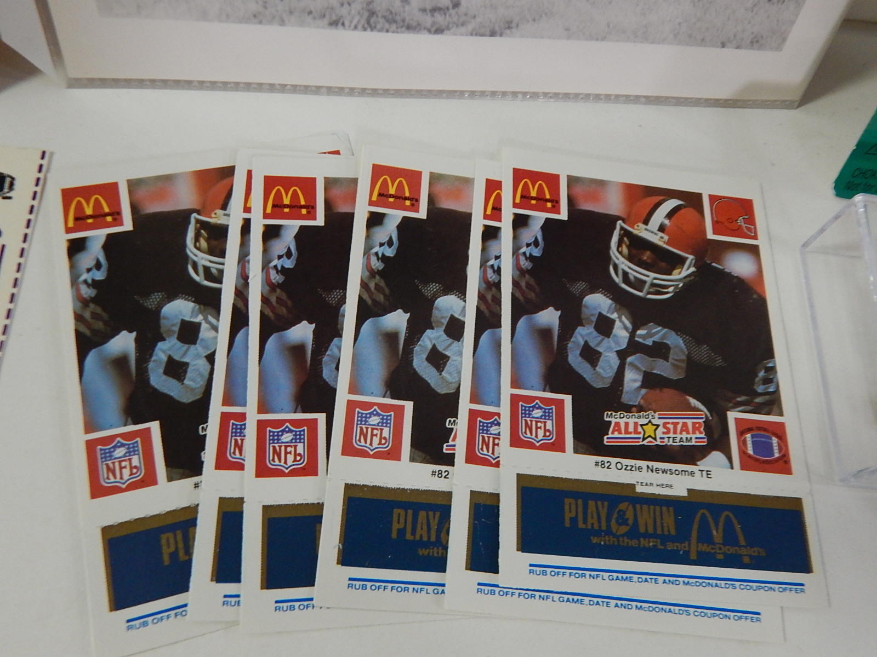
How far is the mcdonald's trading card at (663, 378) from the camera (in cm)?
18.3
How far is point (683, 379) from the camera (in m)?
0.18
